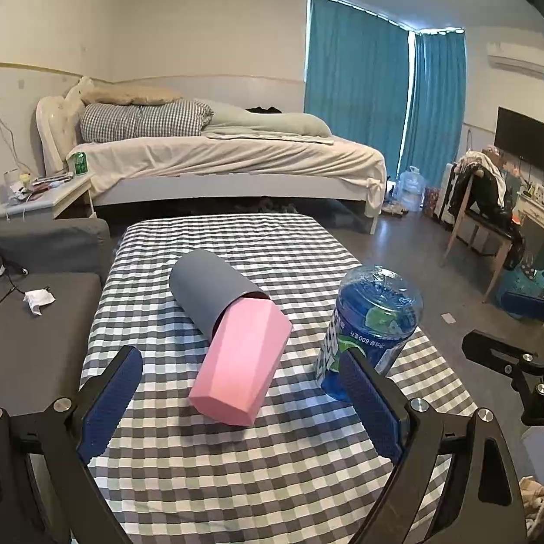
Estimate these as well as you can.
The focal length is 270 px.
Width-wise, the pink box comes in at 54 millimeters.
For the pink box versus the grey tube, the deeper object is the grey tube.
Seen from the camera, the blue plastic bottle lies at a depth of 166 millimeters.
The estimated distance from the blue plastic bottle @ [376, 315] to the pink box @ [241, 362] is 102 millimeters.
